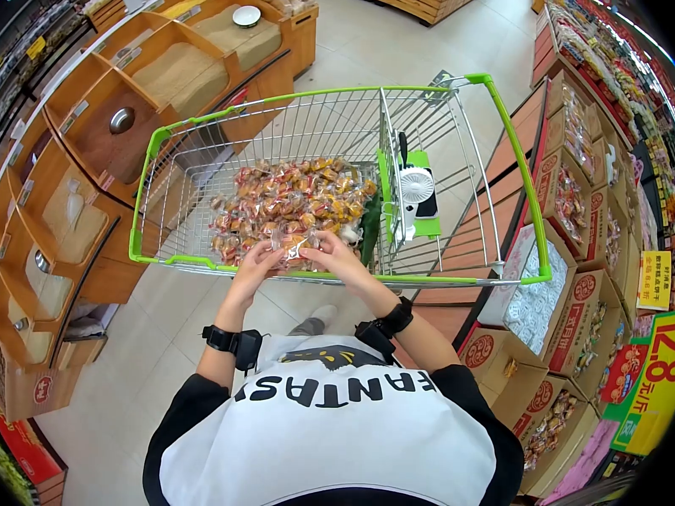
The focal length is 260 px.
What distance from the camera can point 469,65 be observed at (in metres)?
1.661

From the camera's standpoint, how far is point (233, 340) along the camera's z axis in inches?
14.66

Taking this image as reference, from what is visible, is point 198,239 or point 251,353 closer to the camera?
point 251,353

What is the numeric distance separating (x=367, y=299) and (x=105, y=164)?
1070 mm

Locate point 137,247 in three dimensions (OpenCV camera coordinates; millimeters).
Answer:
(-515, -8, 525)

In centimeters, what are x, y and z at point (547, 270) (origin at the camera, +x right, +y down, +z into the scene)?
(46.7, 4.5, 43.5)

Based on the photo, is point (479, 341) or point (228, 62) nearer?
point (479, 341)

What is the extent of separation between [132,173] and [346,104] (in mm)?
1224

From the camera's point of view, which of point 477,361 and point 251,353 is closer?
point 251,353

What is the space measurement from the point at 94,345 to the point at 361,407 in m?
1.818

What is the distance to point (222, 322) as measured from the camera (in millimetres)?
372

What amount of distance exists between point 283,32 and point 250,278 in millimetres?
1246

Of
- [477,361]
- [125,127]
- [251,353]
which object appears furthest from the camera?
[125,127]

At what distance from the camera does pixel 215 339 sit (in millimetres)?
364

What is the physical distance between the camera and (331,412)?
0.209m

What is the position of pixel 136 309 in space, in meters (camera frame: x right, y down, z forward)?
(-1.252, 0.376, 1.238)

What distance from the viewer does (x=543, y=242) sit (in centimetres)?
44.3

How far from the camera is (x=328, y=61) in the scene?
61.56 inches

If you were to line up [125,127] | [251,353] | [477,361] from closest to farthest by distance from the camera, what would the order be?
[251,353]
[477,361]
[125,127]

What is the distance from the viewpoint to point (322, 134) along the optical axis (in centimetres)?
154.4

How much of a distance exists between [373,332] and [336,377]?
0.458 feet

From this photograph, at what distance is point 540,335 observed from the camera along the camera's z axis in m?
0.615

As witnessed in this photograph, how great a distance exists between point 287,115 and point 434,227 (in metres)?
1.253
